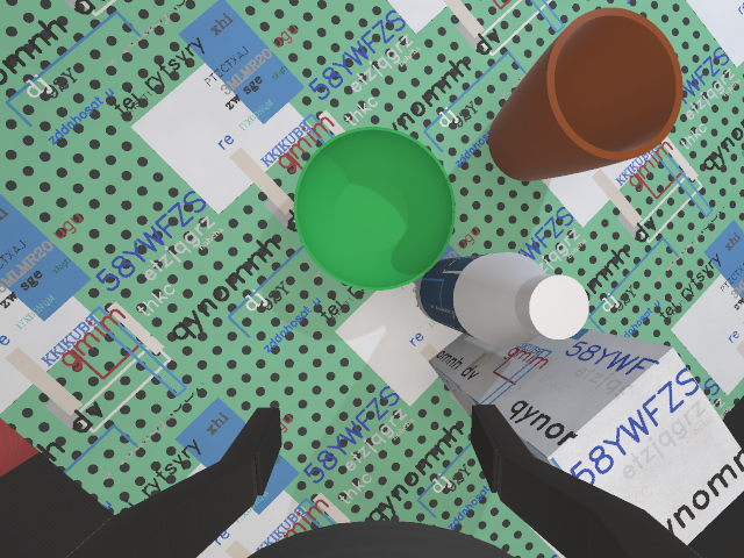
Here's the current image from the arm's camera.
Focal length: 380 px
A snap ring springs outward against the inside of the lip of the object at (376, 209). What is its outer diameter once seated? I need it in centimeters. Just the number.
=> 12
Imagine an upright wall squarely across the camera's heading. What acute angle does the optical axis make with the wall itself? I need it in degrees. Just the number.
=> 8
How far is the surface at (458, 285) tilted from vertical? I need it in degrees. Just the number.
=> 0
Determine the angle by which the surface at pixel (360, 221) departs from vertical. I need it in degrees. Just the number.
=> 90
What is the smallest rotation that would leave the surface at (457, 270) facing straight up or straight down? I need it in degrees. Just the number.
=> 90
